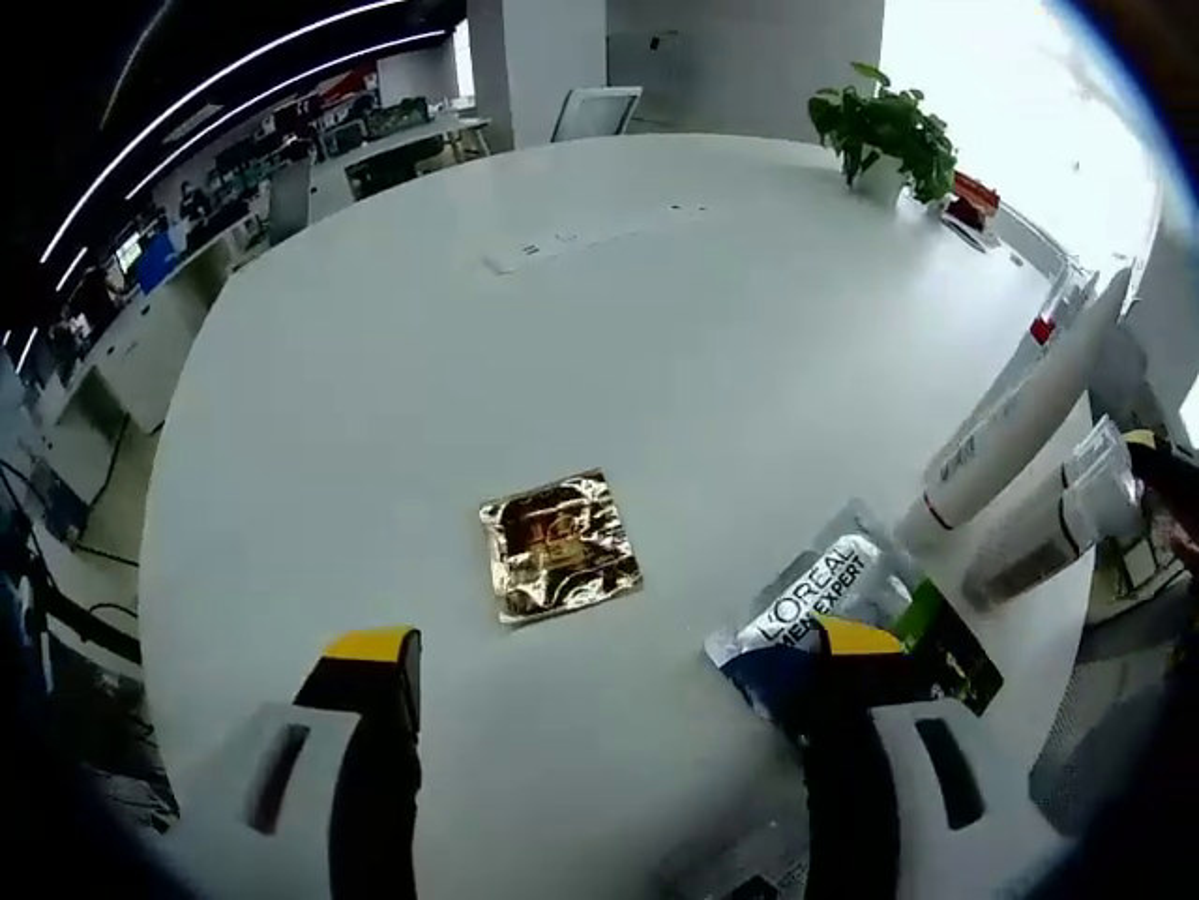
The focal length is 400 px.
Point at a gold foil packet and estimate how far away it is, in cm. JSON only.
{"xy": [559, 544], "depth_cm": 17.7}
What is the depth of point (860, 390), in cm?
23.5
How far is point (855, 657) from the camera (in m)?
0.071
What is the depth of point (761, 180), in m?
0.541
